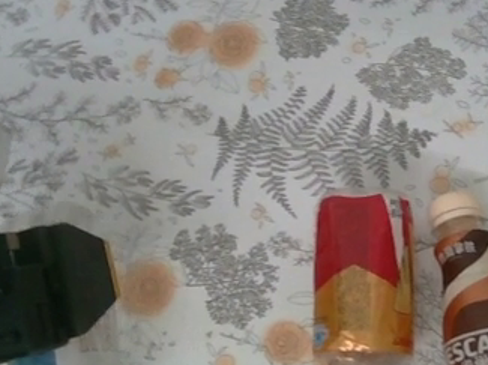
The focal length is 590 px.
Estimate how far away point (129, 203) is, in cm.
43.2
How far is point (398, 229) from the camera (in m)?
0.334
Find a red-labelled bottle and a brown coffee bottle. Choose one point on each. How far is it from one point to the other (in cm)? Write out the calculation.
Red-labelled bottle: at (361, 281), depth: about 32.5 cm
Brown coffee bottle: at (485, 320), depth: about 31.2 cm
Difference in the image plane: about 6.8 cm
Depth difference = 32.5 - 31.2 = 1.3 cm
Distance = sqrt(difference in the image plane^2 + depth difference^2) = sqrt(6.8^2 + 1.3^2) = 6.9 cm
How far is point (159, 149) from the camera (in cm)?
44.1
